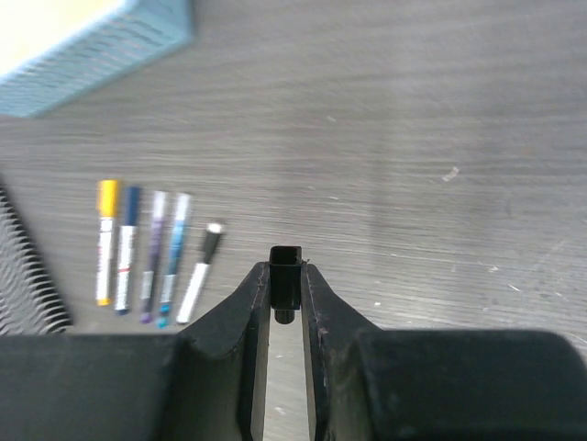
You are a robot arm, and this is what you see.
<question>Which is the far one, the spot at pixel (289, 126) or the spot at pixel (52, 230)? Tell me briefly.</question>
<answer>Probably the spot at pixel (52, 230).</answer>
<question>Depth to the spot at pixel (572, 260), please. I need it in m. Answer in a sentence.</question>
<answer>The spot at pixel (572, 260) sits about 0.231 meters away.</answer>
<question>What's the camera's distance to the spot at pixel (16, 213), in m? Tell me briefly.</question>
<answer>0.469 meters, roughly.</answer>
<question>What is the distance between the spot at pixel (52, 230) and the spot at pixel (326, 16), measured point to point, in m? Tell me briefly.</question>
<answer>About 0.397 meters.</answer>
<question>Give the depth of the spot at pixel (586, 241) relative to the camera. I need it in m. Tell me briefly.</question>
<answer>Maybe 0.228 meters.</answer>
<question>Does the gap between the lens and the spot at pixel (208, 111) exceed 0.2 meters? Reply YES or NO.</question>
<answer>YES</answer>
